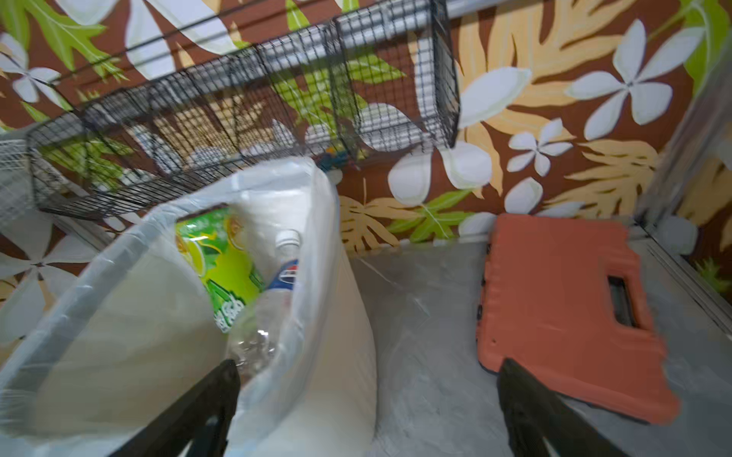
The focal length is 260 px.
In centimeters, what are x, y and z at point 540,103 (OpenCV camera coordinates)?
(26.5, -17.5, 38.6)

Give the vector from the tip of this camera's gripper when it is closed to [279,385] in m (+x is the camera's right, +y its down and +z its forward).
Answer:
(-0.045, 0.026, 0.039)

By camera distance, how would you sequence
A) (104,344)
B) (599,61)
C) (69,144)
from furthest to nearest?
(69,144)
(599,61)
(104,344)

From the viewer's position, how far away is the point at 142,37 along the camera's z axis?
35.8 cm

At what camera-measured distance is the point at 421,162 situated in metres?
0.46

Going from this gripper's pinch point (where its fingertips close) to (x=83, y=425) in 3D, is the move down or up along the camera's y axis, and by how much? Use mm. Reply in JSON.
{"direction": "down", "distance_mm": 99}

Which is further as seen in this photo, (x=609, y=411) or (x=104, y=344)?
(x=609, y=411)

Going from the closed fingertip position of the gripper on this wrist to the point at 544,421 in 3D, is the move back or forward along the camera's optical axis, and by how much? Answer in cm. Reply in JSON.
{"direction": "back", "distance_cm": 2.6}

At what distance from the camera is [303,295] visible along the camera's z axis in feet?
0.53

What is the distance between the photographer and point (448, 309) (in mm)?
445

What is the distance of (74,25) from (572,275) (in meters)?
0.78

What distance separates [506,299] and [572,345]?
0.09 m

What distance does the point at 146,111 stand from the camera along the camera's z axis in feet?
1.29

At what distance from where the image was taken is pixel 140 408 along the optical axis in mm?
247

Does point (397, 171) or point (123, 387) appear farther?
point (397, 171)

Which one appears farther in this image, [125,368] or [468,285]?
[468,285]

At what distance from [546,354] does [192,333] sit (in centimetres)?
44.3

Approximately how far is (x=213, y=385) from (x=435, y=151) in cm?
43.7

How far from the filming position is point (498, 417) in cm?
33.1

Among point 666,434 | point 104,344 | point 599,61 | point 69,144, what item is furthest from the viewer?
point 69,144

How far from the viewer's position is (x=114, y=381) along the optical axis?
0.24 m

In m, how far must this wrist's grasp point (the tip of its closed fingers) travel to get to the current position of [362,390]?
0.24

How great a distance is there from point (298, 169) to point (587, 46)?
0.41 m

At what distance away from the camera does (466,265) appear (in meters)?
0.50

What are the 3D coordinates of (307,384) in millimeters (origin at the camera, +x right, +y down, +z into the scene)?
(-36, 91, 159)

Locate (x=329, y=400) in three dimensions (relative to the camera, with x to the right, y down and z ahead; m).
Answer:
(-0.029, 0.133, 0.212)

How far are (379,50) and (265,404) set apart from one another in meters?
0.39
